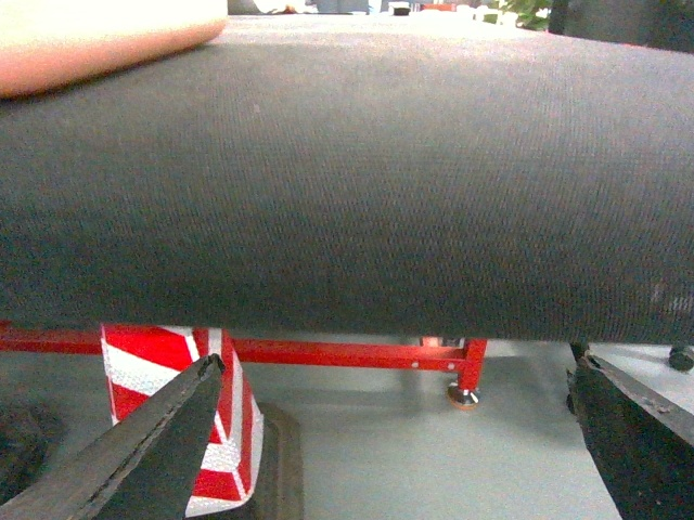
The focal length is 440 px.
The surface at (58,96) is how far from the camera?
0.194 m
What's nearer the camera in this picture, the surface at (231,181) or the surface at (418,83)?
The surface at (231,181)
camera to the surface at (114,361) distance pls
0.586 m
